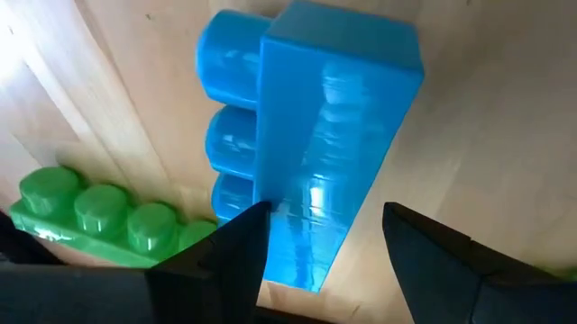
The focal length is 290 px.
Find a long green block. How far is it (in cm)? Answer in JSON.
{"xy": [81, 215], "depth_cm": 16.6}
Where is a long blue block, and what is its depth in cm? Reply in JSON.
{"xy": [315, 75], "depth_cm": 7.1}
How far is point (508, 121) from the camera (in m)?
0.101
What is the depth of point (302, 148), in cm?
8.6
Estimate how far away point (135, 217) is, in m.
0.172
